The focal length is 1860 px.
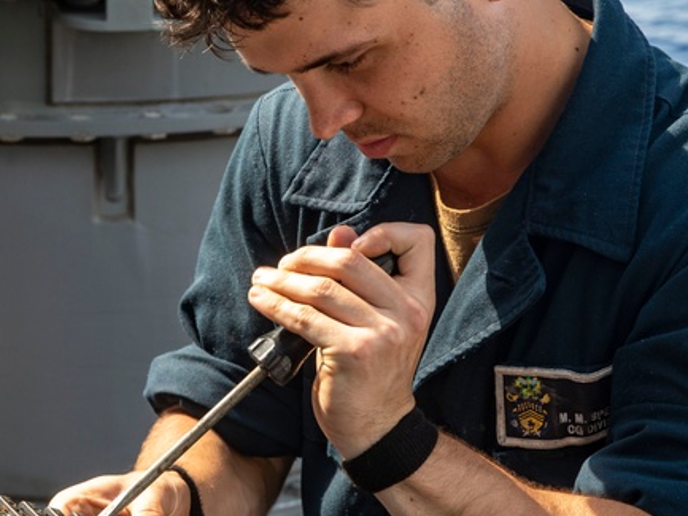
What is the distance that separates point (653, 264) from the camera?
1754 millimetres

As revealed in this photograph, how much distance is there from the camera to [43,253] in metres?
3.03

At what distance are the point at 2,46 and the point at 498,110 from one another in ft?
4.12

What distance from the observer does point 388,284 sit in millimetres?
1618

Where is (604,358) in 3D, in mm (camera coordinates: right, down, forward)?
(249, 96, 1798)

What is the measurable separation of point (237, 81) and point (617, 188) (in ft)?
4.40

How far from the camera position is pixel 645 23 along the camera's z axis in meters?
12.9

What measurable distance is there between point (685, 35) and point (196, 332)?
10.8 m

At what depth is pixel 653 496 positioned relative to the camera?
1633 millimetres

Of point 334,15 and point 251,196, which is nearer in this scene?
point 334,15

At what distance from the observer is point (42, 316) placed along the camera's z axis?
10.1 ft

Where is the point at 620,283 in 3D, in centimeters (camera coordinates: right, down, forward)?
(26, 2, 178)

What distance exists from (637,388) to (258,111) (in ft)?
2.05

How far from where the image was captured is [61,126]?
2.92m

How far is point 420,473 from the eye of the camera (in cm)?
166

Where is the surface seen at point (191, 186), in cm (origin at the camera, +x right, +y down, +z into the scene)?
(-25, -12, 308)

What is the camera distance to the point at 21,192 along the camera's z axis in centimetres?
300

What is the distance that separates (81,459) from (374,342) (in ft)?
5.44

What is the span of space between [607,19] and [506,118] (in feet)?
0.48

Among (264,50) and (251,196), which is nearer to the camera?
(264,50)
